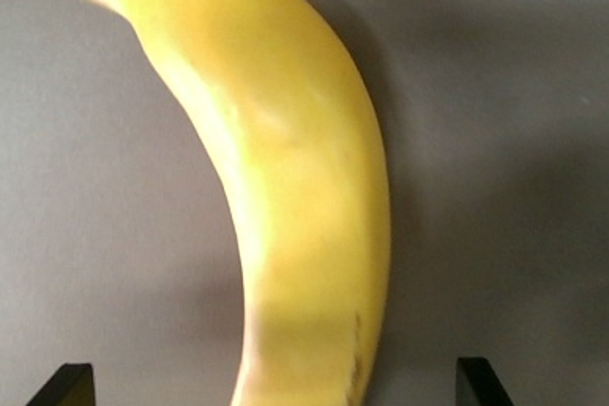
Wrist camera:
Measure how far the banana near <269, 87> is from the gripper's fingertips. No need to be exact. -> 80 mm
